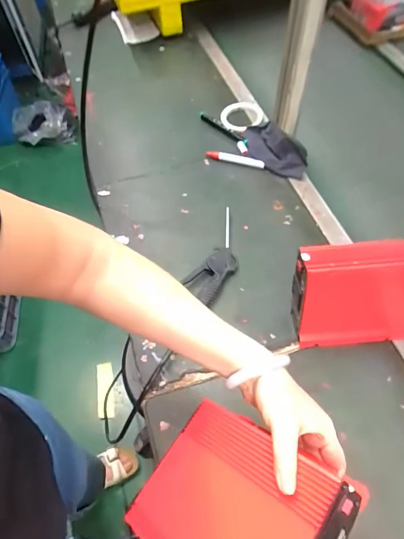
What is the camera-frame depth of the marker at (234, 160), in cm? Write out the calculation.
Edge pixels: (205, 153), (264, 165)
Real size parallel to the image plane ≈ 13.3 cm
Size in the image = √((264 - 205)² + (165 - 153)²) = 60 px
Focal length ≈ 380 px
Distance from the camera = focal length · real size / size in the image = 380 · 13.3 / 60 = 84.2 cm
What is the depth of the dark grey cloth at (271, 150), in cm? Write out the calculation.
Edge pixels: (246, 129), (303, 173)
Real size parallel to the image plane ≈ 15.6 cm
Size in the image = √((303 - 246)² + (173 - 129)²) = 72 px
Distance from the camera = focal length · real size / size in the image = 380 · 15.6 / 72 = 82.3 cm
